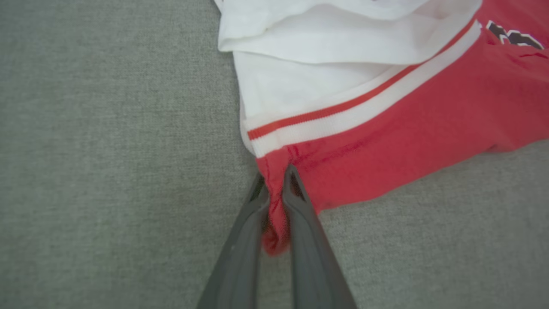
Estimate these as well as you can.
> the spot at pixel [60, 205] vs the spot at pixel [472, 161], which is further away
spot at pixel [472, 161]
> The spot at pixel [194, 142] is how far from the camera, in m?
0.094
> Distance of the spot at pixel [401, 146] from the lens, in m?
0.102
